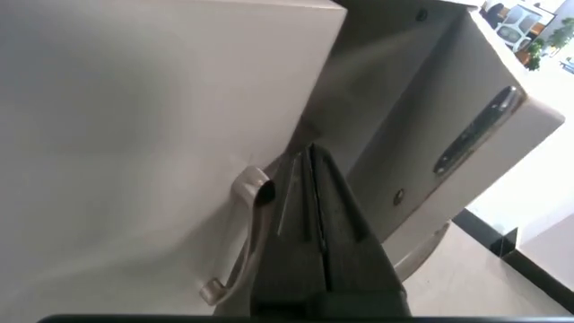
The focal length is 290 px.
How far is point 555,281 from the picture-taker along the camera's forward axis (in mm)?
997

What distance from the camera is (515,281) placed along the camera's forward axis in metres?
1.033

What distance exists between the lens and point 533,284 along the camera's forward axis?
1.036 meters

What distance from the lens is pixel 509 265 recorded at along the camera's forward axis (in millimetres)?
1085
